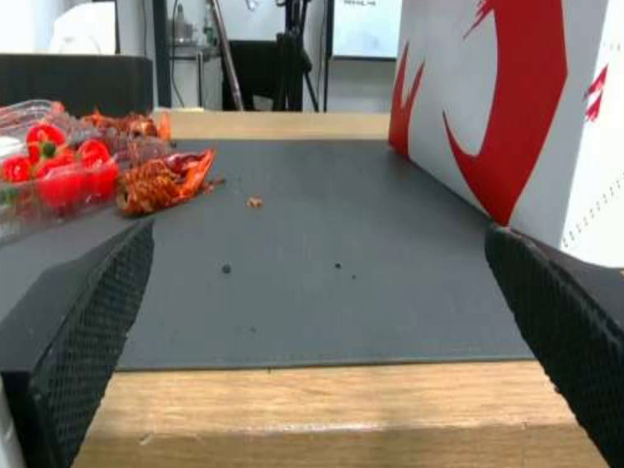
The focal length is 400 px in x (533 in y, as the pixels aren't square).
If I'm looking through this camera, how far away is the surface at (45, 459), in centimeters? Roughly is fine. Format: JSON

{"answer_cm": 7}

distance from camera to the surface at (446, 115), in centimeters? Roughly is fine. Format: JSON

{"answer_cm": 34}

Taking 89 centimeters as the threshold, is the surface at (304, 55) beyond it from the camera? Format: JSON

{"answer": true}

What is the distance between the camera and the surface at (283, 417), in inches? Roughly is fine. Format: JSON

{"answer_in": 6}

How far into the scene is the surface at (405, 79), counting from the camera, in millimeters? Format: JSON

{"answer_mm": 429}

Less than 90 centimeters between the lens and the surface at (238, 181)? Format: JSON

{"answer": true}

